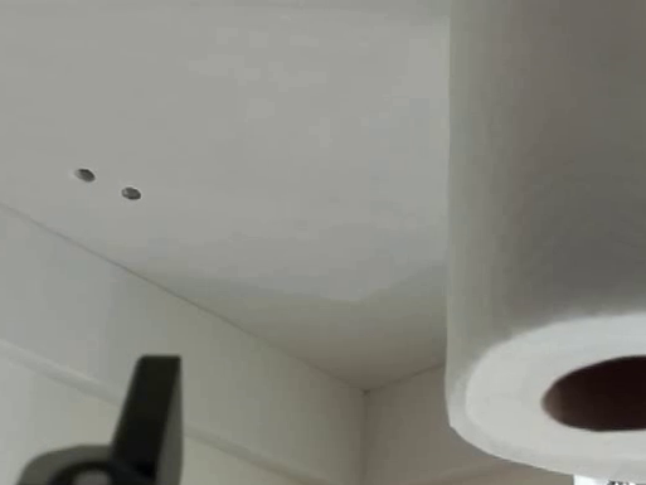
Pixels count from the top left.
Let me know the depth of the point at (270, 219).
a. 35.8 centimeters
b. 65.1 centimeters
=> b
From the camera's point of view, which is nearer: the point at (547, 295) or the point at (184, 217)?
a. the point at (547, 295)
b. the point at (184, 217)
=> a
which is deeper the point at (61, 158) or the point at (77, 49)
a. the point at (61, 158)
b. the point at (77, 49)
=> a
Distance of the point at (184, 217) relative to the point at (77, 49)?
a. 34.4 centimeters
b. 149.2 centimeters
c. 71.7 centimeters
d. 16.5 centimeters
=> d
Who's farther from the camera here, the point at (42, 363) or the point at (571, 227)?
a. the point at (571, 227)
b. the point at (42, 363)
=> b
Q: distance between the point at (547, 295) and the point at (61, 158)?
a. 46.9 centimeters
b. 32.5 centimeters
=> a
